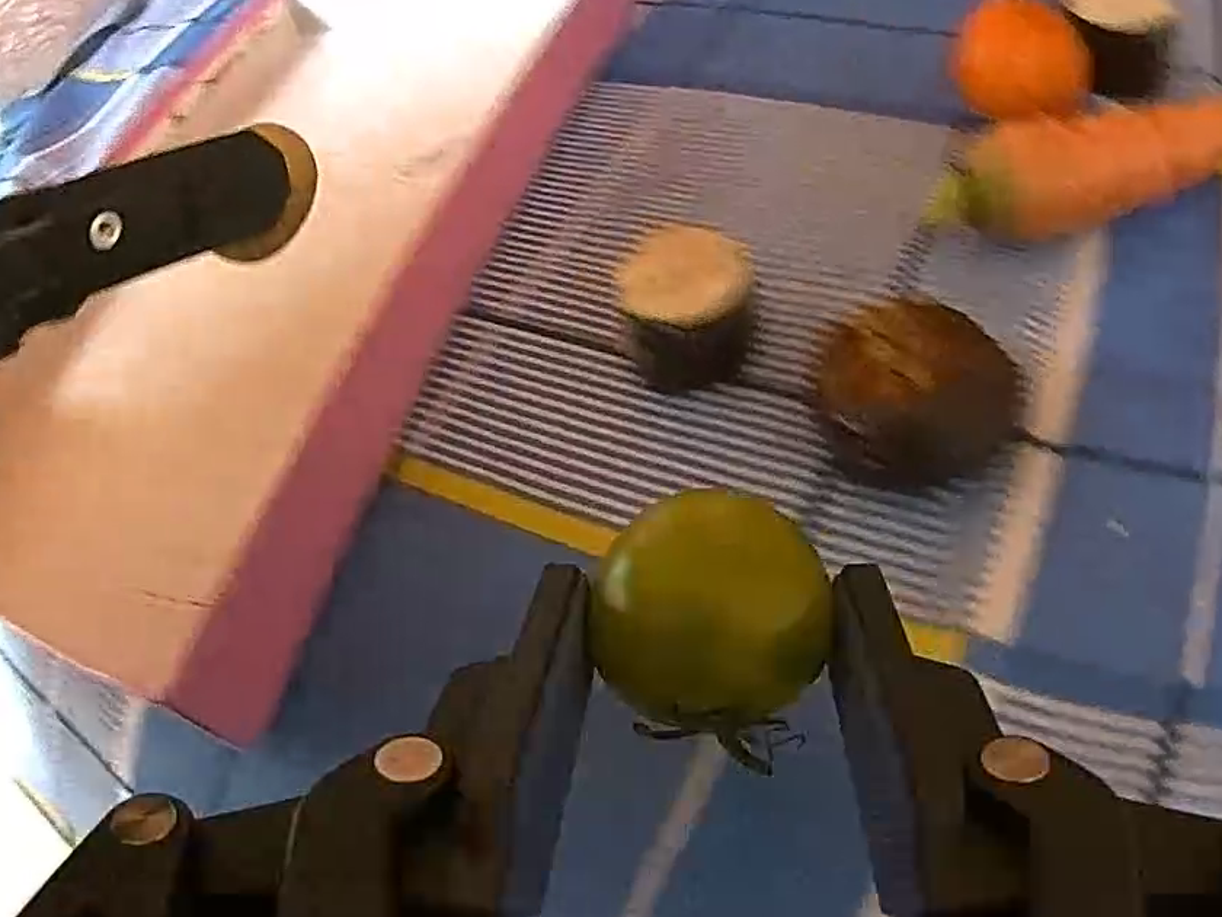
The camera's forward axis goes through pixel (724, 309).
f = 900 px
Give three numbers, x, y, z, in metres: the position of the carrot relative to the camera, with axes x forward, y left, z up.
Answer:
[0.193, -0.095, 0.043]
